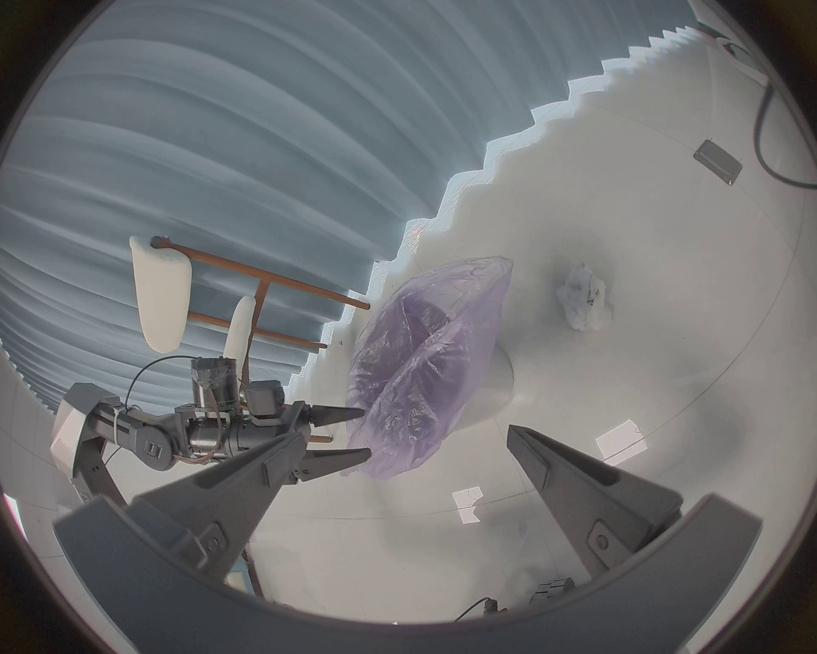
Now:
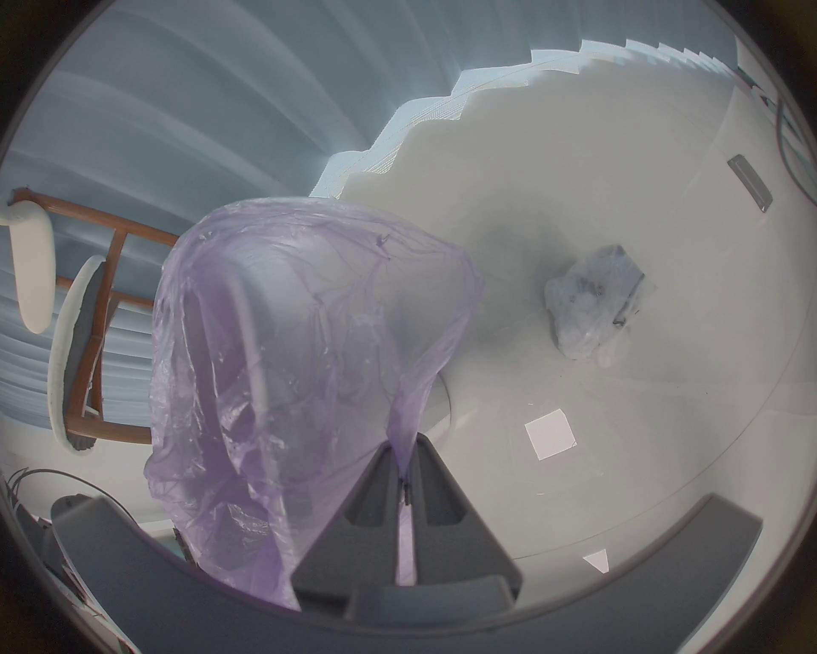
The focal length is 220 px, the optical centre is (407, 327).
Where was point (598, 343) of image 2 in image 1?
[586, 320]
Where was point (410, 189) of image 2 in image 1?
[469, 244]
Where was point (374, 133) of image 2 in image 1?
[437, 205]
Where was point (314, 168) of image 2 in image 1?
[397, 232]
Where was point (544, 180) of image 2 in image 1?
[553, 226]
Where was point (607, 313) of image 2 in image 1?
[585, 302]
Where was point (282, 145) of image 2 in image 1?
[376, 219]
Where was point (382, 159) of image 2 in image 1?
[444, 221]
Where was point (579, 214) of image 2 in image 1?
[577, 245]
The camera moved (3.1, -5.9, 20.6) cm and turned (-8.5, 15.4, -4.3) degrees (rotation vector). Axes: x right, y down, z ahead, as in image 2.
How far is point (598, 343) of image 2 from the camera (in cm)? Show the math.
Match in image 1: (586, 320)
Lens distortion: too large to triangulate
Estimated depth ≈ 16.6 cm
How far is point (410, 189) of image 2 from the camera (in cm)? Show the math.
Match in image 1: (469, 244)
Lens distortion: too large to triangulate
Estimated depth ≈ 36.3 cm
